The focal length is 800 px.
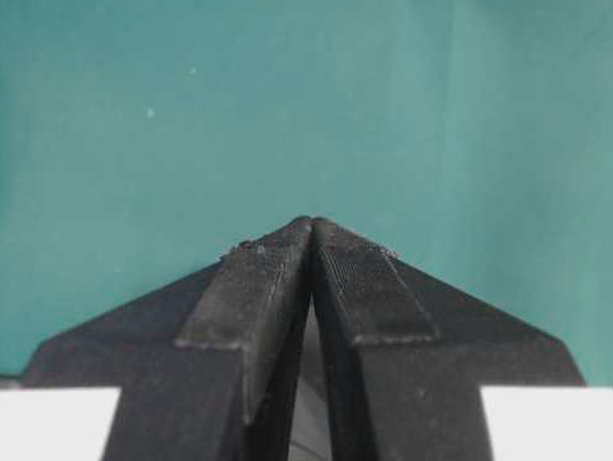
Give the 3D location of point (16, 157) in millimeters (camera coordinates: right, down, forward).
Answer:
(-152, -38, 415)

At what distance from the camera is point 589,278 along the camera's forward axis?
0.444 m

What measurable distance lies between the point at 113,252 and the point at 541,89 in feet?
0.803

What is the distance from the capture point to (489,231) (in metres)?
0.436

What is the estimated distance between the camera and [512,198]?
43.3cm

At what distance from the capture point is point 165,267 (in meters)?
0.430

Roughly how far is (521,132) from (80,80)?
234 millimetres

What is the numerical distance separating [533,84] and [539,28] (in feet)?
0.097

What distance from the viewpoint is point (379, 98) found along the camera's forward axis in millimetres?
419

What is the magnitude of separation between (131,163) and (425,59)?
164mm

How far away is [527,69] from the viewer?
42.1 centimetres

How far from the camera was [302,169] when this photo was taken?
424 millimetres

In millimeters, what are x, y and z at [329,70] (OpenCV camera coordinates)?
(12, -84, 416)

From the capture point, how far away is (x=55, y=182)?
41.8 cm

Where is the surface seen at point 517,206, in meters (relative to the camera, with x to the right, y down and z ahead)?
(0.115, -0.013, 0.434)

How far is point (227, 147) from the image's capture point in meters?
0.420

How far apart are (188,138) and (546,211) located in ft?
0.648

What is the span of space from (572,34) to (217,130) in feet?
0.639
